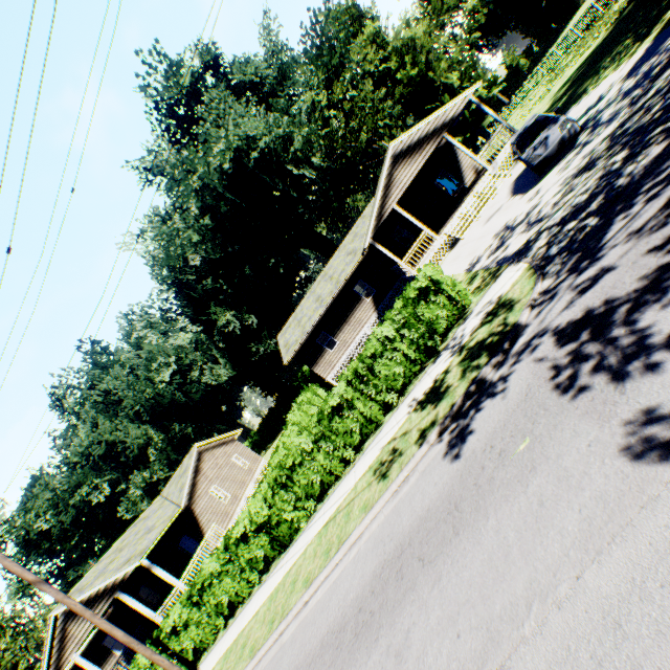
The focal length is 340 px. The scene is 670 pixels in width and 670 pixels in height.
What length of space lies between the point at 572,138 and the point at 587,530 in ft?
45.9

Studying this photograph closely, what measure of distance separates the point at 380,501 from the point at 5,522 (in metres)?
86.7

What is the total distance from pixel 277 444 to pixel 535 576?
14.7 metres

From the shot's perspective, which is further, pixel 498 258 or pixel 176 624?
pixel 176 624

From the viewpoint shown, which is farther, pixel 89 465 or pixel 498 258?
pixel 89 465

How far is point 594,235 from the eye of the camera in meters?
7.37

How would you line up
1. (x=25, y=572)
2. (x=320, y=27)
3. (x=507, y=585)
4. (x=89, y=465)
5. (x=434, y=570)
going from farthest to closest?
1. (x=89, y=465)
2. (x=320, y=27)
3. (x=25, y=572)
4. (x=434, y=570)
5. (x=507, y=585)

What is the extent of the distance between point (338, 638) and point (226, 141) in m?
36.8

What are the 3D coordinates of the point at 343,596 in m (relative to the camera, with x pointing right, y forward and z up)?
(0.19, 7.22, -5.63)

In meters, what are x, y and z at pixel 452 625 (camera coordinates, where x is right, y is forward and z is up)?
(1.57, 4.46, -3.87)

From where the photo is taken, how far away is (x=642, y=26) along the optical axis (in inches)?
567

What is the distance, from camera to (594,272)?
6.52 metres

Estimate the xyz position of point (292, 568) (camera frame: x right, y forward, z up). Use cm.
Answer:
(-133, 1050, -733)

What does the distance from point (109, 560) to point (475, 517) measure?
24329 mm

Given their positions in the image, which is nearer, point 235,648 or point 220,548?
point 235,648

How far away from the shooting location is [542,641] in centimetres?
344

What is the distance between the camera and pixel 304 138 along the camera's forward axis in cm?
3734

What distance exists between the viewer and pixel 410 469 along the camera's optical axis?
8023 mm

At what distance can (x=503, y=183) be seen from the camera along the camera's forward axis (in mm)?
18766

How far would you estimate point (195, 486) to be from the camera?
2469 centimetres

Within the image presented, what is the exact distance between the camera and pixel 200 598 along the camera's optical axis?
13.6 m

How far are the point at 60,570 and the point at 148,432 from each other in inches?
1625

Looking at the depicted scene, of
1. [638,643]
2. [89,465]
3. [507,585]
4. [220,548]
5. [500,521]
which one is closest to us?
[638,643]
